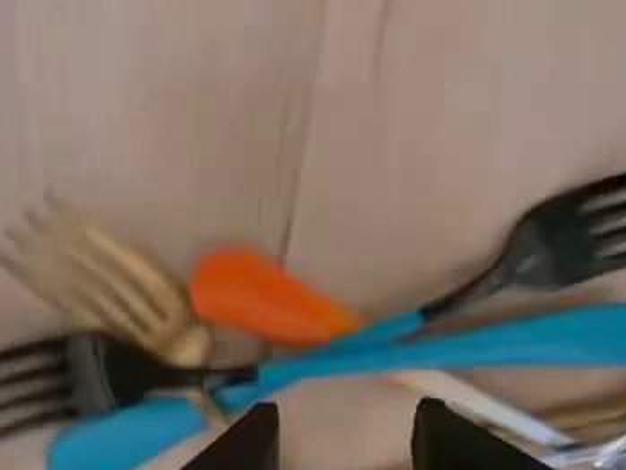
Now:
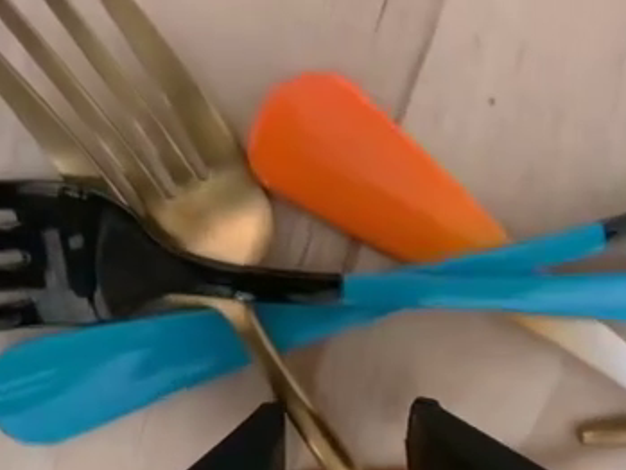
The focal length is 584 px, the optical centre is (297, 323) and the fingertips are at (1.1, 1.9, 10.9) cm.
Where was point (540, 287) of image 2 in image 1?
[397, 352]
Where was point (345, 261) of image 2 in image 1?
[262, 354]
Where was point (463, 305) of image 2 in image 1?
[346, 371]
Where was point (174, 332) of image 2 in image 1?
[162, 412]
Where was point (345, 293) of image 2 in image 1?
[265, 374]
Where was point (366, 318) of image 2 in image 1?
[282, 387]
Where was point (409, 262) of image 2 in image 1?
[305, 349]
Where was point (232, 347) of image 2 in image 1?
[197, 416]
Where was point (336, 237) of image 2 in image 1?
[254, 341]
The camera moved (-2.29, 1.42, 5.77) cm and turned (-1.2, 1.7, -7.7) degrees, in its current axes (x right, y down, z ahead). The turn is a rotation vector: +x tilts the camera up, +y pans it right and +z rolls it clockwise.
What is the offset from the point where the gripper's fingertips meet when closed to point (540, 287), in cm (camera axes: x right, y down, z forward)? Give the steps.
Same point in image 1: (397, 352)
Lens distortion: small
With the camera's turn undone = (397, 352) rotated by (1.2, -1.7, 7.7) degrees = (375, 352)
Parallax in x = 375 - 540 = -165 px
Pixels from centre = 375 - 297 = 78 px
Depth = (focal length * move right - pixels from centre * move ahead) / parallax = (584 * (-2.29) - 78 * 5.77) / (-165) = (-1337.36 - 450.06) / (-165) = -1787.42 / (-165) = 10.8 cm
Right of the camera = (x - centre x) * depth / focal length = (540 - 297) * 10.8 / 584 = 4.5 cm
Down from the camera = (y - centre y) * depth / focal length = (287 - 323) * 10.8 / 584 = -0.7 cm
Offset = (right, down, depth) - fingertips = (4.5, -0.7, 10.8) - (1.1, 1.9, 10.9) = (3.4, -2.6, -0.1) cm
Would the fingertips close on that exact spot? no
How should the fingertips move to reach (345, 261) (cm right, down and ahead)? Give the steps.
Same point in image 1: (262, 354)
Lens distortion: small
With the camera's turn undone = (262, 354) rotated by (1.2, -1.7, 7.7) degrees = (242, 336)
Parallax in x = 242 - 345 = -103 px
Pixels from centre = 242 - 297 = -55 px
Depth = (focal length * move right - pixels from centre * move ahead) / parallax = (584 * (-2.29) - (-55) * 5.77) / (-103) = (-1337.36 - (-317.35)) / (-103) = -1020.01 / (-103) = 9.9 cm
Right of the camera = (x - centre x) * depth / focal length = (345 - 297) * 9.9 / 584 = 0.8 cm
Down from the camera = (y - centre y) * depth / focal length = (261 - 323) * 9.9 / 584 = -1.1 cm
Offset = (right, down, depth) - fingertips = (0.8, -1.1, 9.9) - (1.1, 1.9, 10.9) = (-0.3, -3.0, -1.0) cm
Would the fingertips close on that exact spot? no
